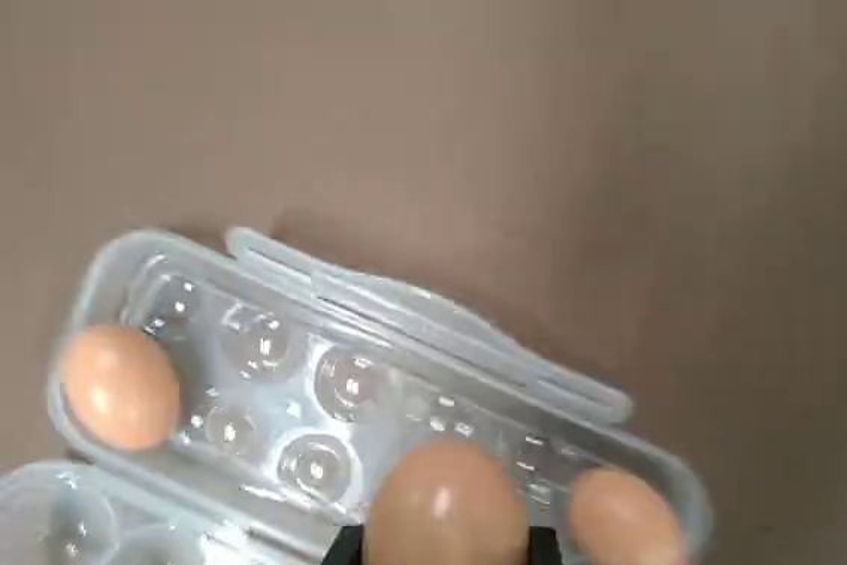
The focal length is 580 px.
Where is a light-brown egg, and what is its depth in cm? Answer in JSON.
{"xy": [625, 526], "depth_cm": 25.2}
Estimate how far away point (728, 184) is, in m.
0.28
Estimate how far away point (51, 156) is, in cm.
28.2
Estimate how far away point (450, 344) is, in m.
0.27
